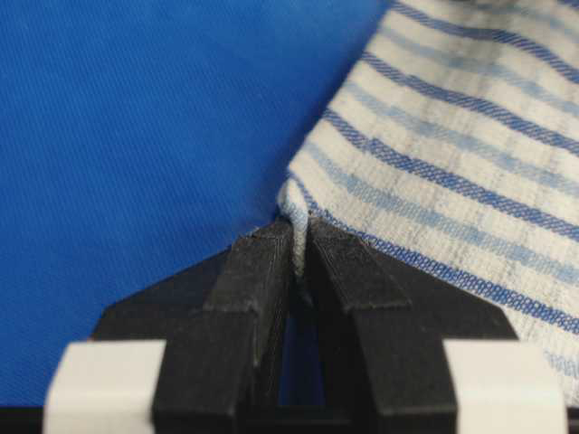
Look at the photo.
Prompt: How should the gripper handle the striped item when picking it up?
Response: Pinch it firmly by a corner or edge and lift it slowly so it doesn't slip.

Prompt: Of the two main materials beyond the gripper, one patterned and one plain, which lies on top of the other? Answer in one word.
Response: Patterned

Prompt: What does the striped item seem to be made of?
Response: It seems to be made of woven fabric, such as cotton.

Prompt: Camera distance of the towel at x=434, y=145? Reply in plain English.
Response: The z-distance from the camera to the towel at x=434, y=145 is 173 mm.

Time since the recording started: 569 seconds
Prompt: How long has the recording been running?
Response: 569 seconds

